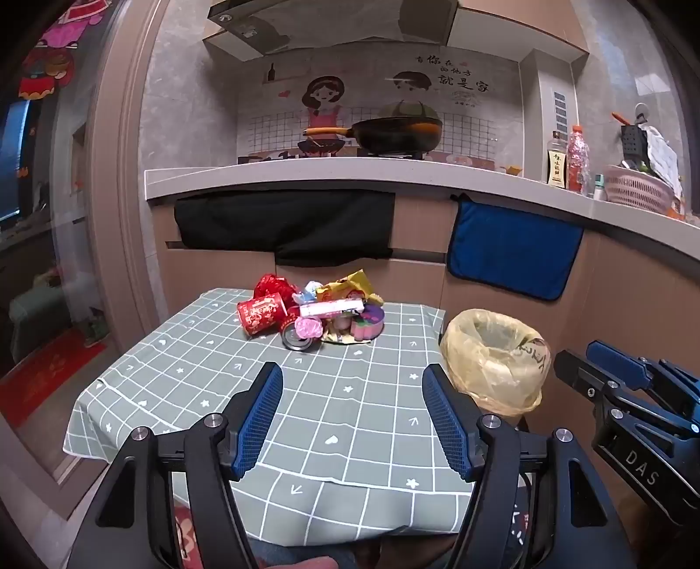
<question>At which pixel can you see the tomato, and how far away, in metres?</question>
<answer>No tomato in this image.</answer>
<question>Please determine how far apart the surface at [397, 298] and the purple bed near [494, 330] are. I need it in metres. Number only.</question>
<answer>No purple bed in this image.</answer>
